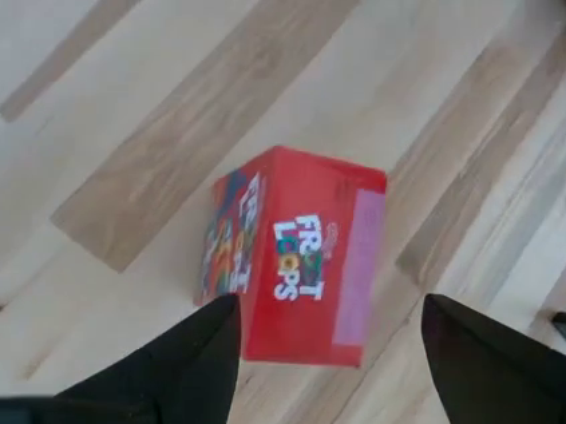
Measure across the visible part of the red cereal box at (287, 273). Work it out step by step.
Actual span ≈ 7.3 cm
Edge pixels: (275, 359), (306, 153)
Apparent span = √((306 − 275)² + (359 − 153)²) = 208 px
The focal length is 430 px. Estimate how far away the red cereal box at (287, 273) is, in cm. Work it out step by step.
Depth = focal length × actual span ÷ apparent span = 430 × 7.3 ÷ 208 = 15.1 cm
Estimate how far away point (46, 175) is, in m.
0.222
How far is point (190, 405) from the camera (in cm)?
6.8
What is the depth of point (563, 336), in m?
0.356
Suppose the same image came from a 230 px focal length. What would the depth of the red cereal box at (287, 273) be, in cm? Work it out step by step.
Depth = focal length × actual span ÷ apparent span = 230 × 7.3 ÷ 208 = 8.1 cm
